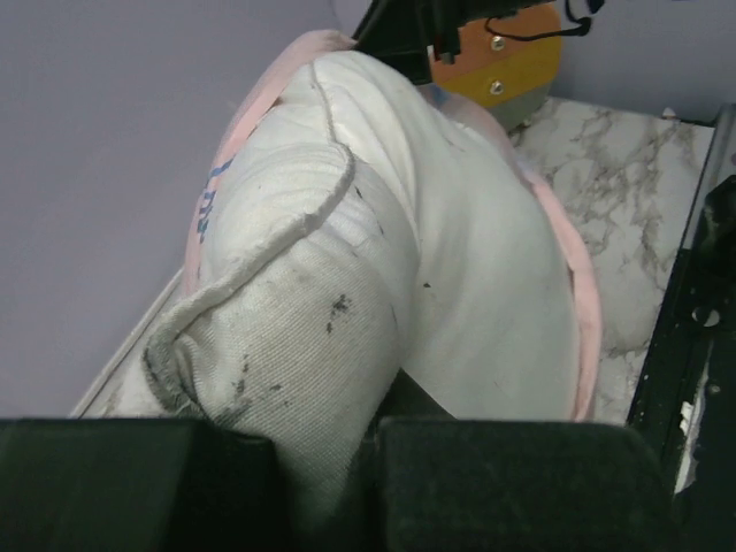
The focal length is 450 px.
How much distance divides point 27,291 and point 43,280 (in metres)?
0.024

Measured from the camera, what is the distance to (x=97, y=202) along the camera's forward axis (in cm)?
64.8

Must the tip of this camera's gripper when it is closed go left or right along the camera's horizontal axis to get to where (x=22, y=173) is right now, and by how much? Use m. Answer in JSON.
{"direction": "left", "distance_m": 0.427}

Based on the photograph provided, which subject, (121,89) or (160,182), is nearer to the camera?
(121,89)

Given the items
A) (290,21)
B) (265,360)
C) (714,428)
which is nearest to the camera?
(265,360)

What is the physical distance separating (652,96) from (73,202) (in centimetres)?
94.6

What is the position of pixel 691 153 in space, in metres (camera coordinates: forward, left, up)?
(0.712, -0.510, 0.205)

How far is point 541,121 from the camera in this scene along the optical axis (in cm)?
80.4

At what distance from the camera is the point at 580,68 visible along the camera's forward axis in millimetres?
802

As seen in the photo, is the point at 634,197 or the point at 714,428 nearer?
the point at 714,428

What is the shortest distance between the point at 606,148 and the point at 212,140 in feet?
2.217

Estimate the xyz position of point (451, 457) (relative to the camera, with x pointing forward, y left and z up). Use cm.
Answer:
(3.1, -0.6, -1.2)

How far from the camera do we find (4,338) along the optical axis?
601 mm

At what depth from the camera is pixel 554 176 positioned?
74.4 centimetres

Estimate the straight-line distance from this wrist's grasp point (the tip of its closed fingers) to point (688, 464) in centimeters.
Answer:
56.4

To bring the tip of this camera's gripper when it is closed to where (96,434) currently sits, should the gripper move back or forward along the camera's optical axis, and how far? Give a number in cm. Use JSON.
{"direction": "back", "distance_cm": 11.7}

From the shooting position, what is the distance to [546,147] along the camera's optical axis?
0.775 metres

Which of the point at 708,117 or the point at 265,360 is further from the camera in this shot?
the point at 708,117

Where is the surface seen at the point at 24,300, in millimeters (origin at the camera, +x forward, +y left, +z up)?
(607, 474, -25)

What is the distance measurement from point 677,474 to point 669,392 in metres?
0.096

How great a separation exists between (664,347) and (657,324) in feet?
0.106

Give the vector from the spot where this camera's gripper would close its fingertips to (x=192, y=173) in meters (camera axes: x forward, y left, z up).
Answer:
(0.626, 0.303, 0.207)

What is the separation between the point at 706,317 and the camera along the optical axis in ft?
1.932

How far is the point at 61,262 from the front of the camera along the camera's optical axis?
0.633 metres

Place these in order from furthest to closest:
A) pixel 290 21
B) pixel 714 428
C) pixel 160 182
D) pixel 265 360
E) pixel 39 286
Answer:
pixel 290 21
pixel 160 182
pixel 39 286
pixel 714 428
pixel 265 360

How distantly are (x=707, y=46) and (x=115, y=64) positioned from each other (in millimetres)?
865

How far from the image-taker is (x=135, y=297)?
0.760 metres
